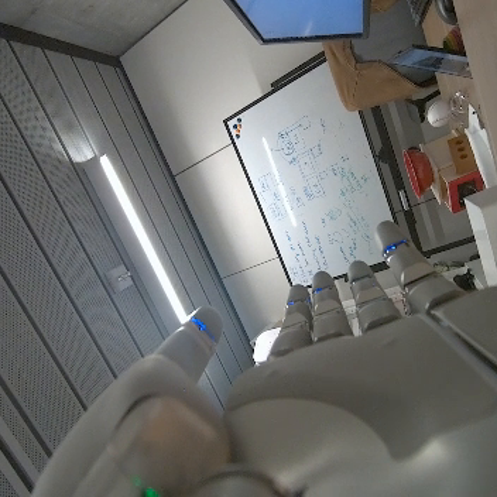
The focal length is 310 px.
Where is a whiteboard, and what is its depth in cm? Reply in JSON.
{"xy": [297, 134], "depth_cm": 192.4}
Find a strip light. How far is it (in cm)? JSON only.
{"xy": [105, 160], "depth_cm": 176.5}
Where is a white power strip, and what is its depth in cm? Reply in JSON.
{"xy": [494, 205], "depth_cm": 38.8}
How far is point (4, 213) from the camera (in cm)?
133.9
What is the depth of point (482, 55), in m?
0.364
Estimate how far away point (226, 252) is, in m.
2.606
